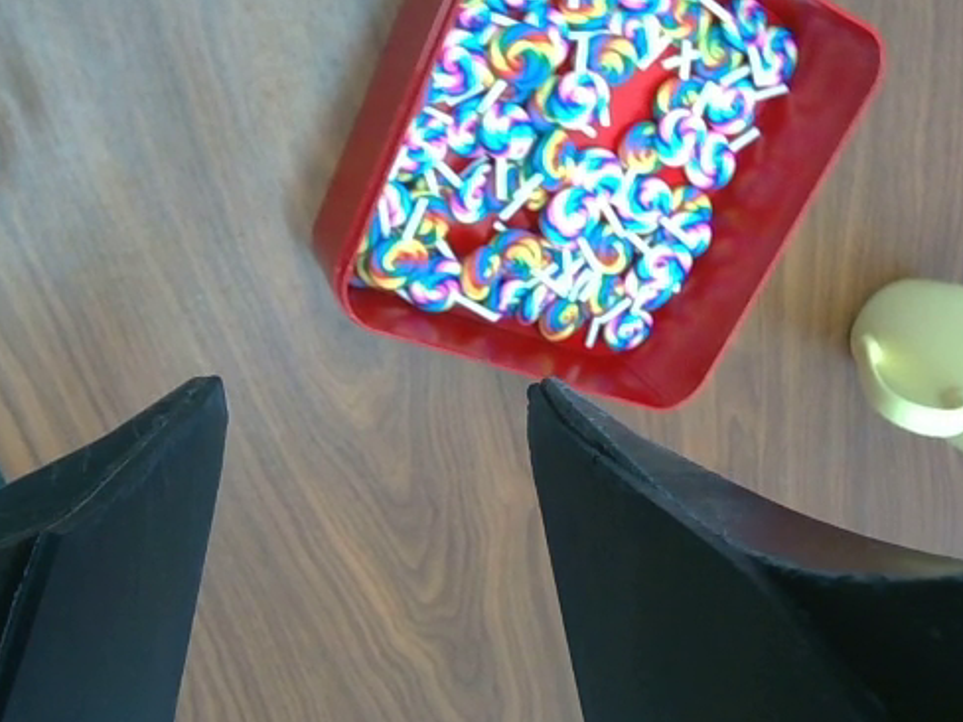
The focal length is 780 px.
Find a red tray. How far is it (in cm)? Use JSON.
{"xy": [806, 127], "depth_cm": 34.5}
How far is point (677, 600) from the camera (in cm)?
7.3
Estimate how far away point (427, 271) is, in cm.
34.3
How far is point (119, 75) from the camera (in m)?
0.300
